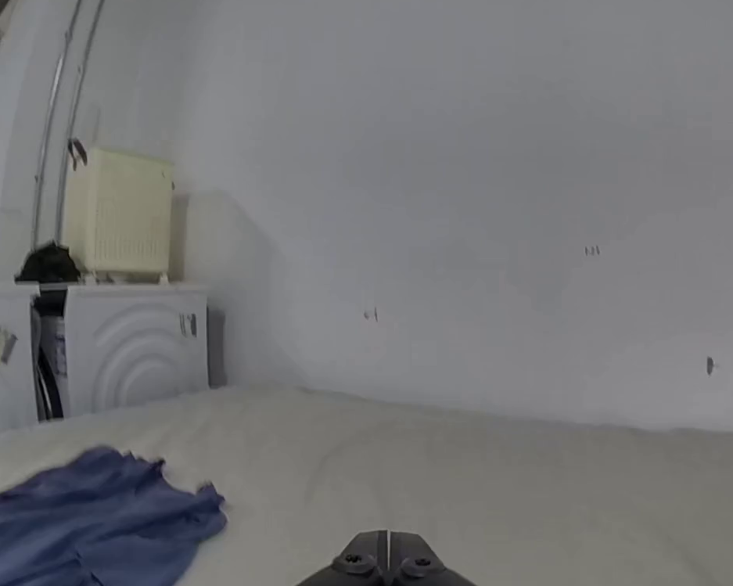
1. I'd like the distance from the camera to the spot at (52, 213). (in centimetres) A rough figure will do.
~171 cm
2. Along the viewing direction, how far away is the spot at (184, 239)? (in centimetres) A rough figure will do.
~178 cm
3. The spot at (595, 123) — depth? (in centimetres) A rough figure will do.
~106 cm
4. How far away from the viewer does the spot at (549, 177) sit? (in centimetres) A rough figure will do.
~112 cm
5. For the spot at (273, 479) and the spot at (491, 535), how much farther from the camera is the first? (in centimetres) A rough figure will do.
~17 cm
6. Is the spot at (75, 238) at less than 300 cm from the camera?
yes
7. Measure the spot at (75, 238) to the spot at (595, 123), straight line. (in centimetres) A rough figure will do.
~169 cm
